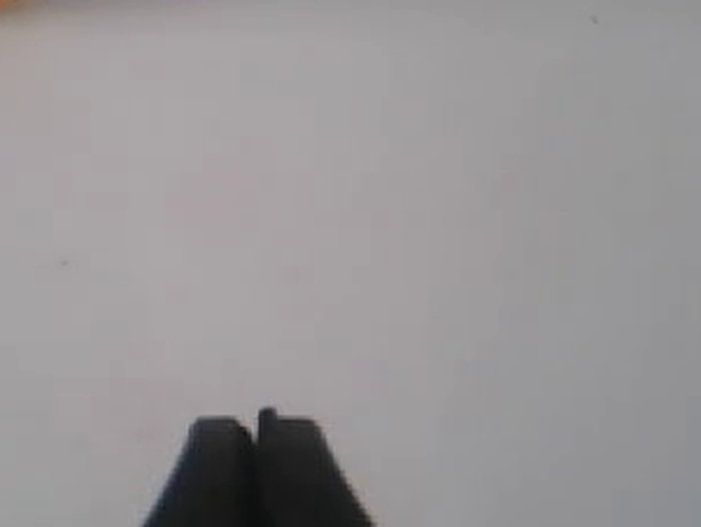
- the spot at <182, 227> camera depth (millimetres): 362
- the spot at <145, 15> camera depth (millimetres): 462
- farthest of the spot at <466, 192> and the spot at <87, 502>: spot at <466, 192>
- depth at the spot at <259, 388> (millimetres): 312
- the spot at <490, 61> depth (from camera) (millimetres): 430
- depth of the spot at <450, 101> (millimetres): 413
